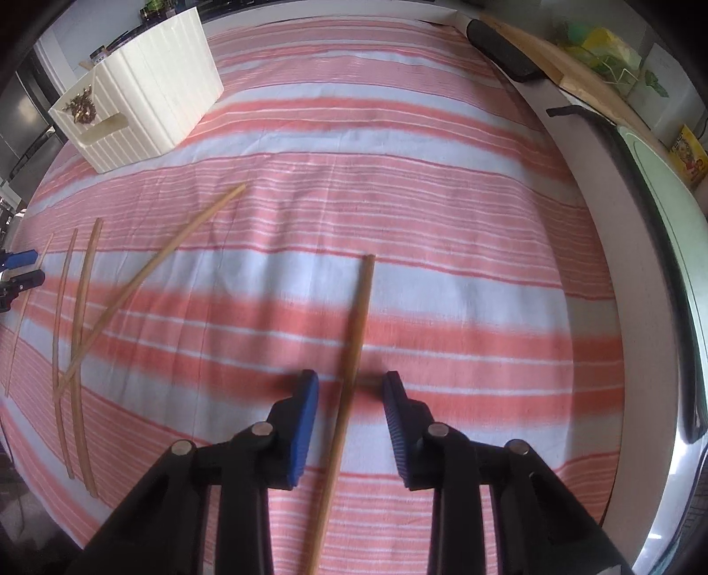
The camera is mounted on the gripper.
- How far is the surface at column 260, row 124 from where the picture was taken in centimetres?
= 17.8
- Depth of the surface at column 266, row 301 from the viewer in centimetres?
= 13.3
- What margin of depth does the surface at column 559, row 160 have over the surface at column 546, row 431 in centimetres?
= 5.9
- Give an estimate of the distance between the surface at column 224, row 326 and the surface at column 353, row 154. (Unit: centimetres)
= 13.5
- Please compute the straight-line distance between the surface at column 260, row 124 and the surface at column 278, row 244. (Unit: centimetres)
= 12.5
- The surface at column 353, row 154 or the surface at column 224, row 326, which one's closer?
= surface at column 224, row 326
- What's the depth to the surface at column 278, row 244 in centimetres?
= 14.3
